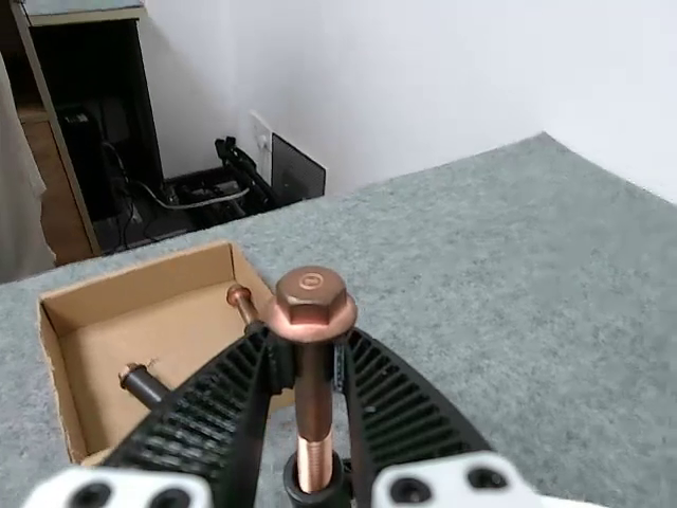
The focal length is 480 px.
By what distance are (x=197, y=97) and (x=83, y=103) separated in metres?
0.33

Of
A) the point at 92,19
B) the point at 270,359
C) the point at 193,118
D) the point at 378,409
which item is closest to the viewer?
the point at 378,409

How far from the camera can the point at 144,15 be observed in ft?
4.39

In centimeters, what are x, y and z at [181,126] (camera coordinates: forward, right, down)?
(157.0, -46.9, -40.0)

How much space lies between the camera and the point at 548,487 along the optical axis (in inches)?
11.70

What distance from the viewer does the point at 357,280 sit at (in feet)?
1.51

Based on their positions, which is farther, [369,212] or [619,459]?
[369,212]

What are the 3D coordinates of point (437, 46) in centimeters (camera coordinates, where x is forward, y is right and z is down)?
(77.5, 18.0, -32.6)

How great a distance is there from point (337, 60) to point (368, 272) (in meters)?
0.69

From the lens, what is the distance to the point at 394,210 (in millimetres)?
551

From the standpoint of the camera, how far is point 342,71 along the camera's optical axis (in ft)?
3.34

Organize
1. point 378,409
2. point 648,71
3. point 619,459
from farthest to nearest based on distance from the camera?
point 648,71
point 619,459
point 378,409

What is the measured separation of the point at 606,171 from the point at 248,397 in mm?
627

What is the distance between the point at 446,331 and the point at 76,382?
290mm

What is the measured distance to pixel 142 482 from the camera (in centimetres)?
7.3

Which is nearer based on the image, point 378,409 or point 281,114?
point 378,409

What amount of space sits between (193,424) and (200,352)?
0.30 meters

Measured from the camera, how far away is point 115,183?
5.123ft

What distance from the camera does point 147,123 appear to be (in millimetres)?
1504

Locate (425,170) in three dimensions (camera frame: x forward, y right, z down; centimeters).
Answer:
(61.5, 12.8, -10.0)

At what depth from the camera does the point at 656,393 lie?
0.34 meters

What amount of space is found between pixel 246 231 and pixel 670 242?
0.43 meters

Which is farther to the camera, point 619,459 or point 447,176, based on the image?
point 447,176
